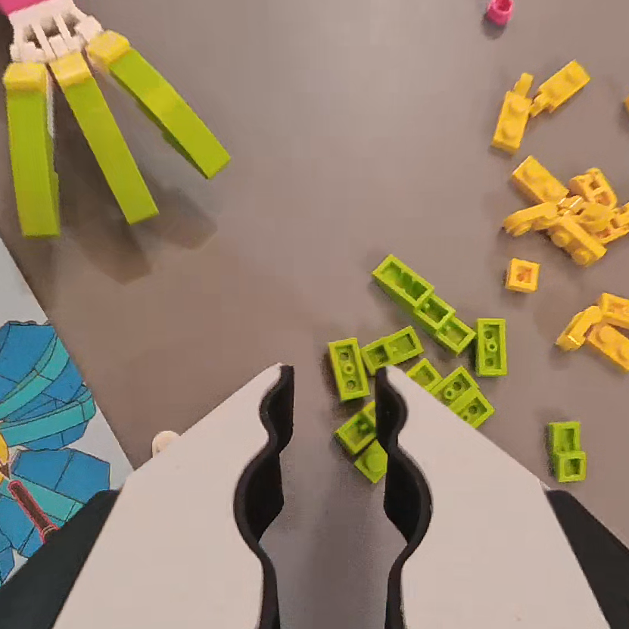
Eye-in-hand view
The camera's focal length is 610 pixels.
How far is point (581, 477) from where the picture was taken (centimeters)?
16.2 cm
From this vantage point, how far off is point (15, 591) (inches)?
2.9 in
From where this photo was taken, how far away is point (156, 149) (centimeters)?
18.1 cm
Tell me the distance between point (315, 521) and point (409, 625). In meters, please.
0.090 m
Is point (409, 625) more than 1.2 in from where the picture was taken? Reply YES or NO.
YES
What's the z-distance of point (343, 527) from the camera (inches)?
6.1 in
